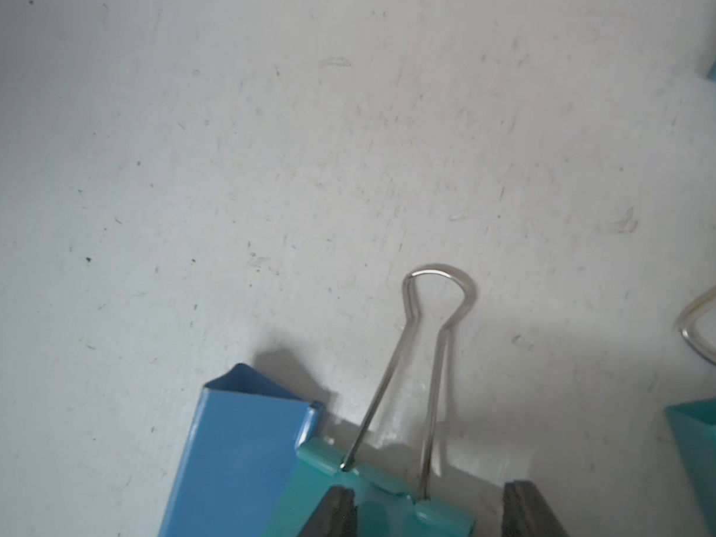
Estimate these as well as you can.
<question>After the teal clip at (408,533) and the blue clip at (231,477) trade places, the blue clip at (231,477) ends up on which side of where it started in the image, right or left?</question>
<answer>right</answer>
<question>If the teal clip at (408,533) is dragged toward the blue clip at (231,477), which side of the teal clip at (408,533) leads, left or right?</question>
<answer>left</answer>
